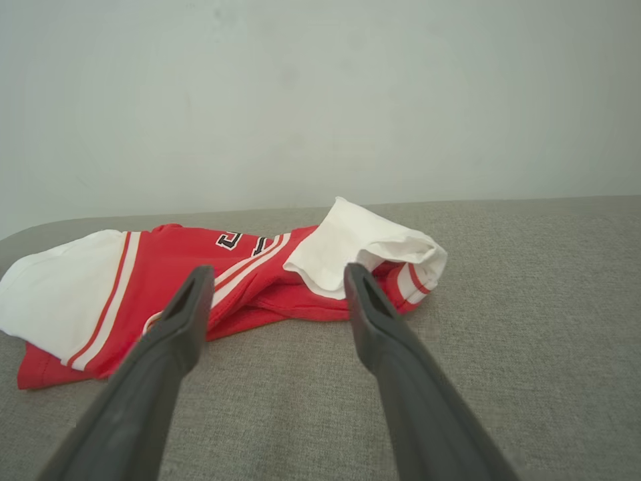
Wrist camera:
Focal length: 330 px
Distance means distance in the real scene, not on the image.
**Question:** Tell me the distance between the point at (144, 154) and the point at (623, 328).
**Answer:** I'd say 25.9 inches.

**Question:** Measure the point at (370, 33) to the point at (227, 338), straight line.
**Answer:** I'd say 16.5 inches.

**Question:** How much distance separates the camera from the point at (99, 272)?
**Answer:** 10.1 inches or so.

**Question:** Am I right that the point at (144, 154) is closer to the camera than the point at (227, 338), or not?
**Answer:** no

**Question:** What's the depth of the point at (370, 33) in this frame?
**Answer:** I'd estimate 17.0 inches.

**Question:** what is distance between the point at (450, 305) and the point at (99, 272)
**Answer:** Approximately 10.7 inches.

